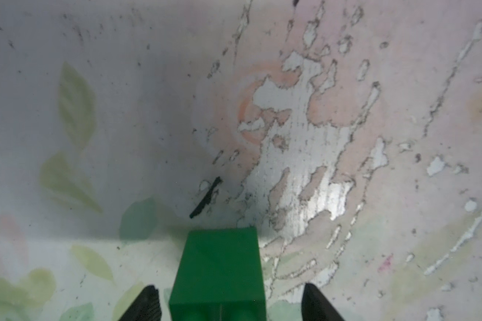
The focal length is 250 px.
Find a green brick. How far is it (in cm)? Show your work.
Pixel: (216, 302)
Opposite edges: (171, 294), (263, 289)
Size in pixels = sqrt((263 - 171)**2 + (294 - 289)**2) = 92 px
Real size ~ 3.0 cm
Distance from the camera = focal length * real size / size in pixels = 250 * 3.0 / 92 = 8.2 cm
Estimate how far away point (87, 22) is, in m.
0.09
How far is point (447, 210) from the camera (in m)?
0.11
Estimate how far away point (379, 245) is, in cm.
11.3
